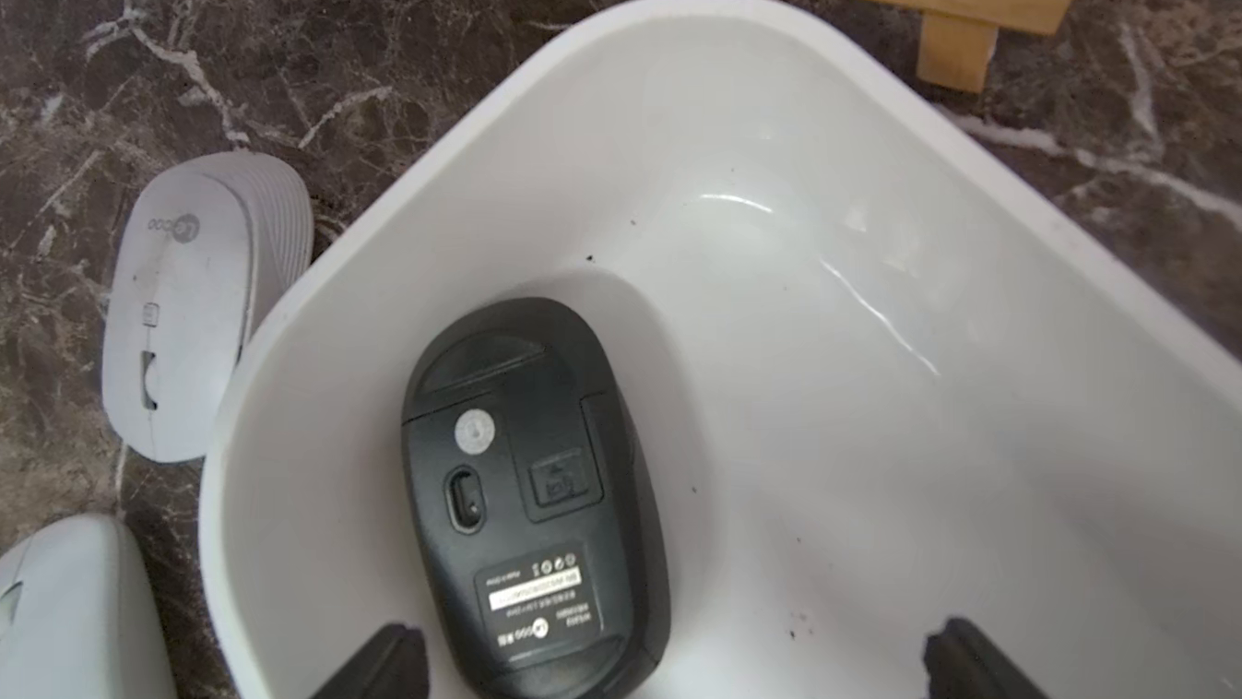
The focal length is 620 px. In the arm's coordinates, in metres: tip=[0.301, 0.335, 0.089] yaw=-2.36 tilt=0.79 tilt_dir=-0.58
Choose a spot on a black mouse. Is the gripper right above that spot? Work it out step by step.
Black mouse: at (521, 453)
Where the gripper would land: (725, 601)
Error right in the image ≈ -0.045 m
Error up in the image ≈ 0.034 m
Image right, in the arm's axes = (cos(yaw), sin(yaw)) = (cos(-2.36), sin(-2.36)) = (-0.710, -0.704)
Image up, in the arm's axes = (-sin(yaw), cos(yaw)) = (0.704, -0.710)
Move = error right × image right + error up × image up = -0.045 × (-0.710, -0.704) + 0.034 × (0.704, -0.710) = (0.056, 0.008) m
New position = tip + move = (0.301, 0.335) + (0.056, 0.008) = (0.357, 0.343) m
Length of the move = √(0.056² + 0.008²) = 0.057 m
Lined up (within 0.02 m)? 0.057 ≥ 0.02, so no
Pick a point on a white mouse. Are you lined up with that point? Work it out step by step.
White mouse: at (214, 249)
Where the gripper would land: (725, 601)
Error right in the image ≈ -0.155 m
Error up in the image ≈ 0.093 m
Image right, in the arm's axes = (cos(yaw), sin(yaw)) = (cos(-2.36), sin(-2.36)) = (-0.710, -0.704)
Image up, in the arm's axes = (-sin(yaw), cos(yaw)) = (0.704, -0.710)
Move = error right × image right + error up × image up = -0.155 × (-0.710, -0.704) + 0.093 × (0.704, -0.710) = (0.176, 0.043) m
New position = tip + move = (0.301, 0.335) + (0.176, 0.043) = (0.477, 0.378) m
Length of the move = √(0.176² + 0.043²) = 0.181 m
Lined up (within 0.02 m)? 0.181 ≥ 0.02, so no
